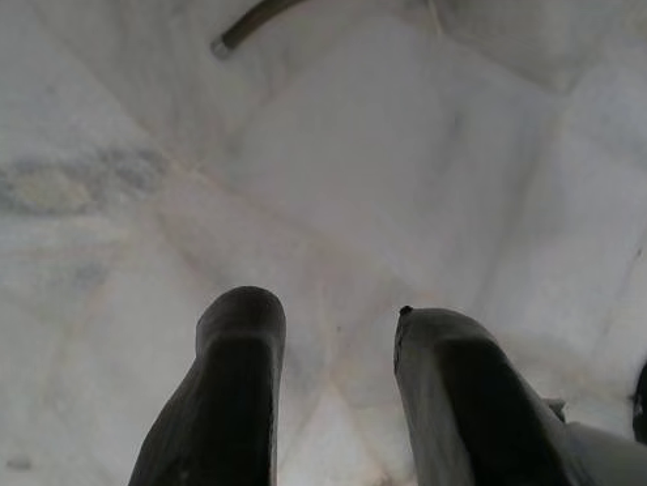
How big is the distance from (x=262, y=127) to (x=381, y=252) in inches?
8.16

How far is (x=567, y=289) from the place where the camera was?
0.62 metres

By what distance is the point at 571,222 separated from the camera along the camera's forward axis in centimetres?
62.5

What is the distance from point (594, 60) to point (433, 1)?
0.20 m

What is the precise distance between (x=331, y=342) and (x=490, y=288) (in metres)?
0.19

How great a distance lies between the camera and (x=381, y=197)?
2.067ft

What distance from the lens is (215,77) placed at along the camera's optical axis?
64.8cm

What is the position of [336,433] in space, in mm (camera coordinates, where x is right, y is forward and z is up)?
(15, 609, -222)

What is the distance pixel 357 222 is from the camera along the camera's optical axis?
628 millimetres

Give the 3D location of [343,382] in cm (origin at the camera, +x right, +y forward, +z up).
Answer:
(2.2, 61.3, -16.3)

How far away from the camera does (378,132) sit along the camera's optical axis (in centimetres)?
63.7

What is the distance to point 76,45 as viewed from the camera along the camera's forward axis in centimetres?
66.0

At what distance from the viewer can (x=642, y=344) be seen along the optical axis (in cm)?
61.0

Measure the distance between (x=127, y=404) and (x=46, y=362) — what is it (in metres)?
0.12

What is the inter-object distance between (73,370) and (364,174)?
0.42m

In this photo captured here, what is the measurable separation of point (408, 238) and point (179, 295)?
280 mm

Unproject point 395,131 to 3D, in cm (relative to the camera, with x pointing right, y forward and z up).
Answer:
(8.4, 63.7, 13.2)

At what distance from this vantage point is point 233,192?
63.4 cm
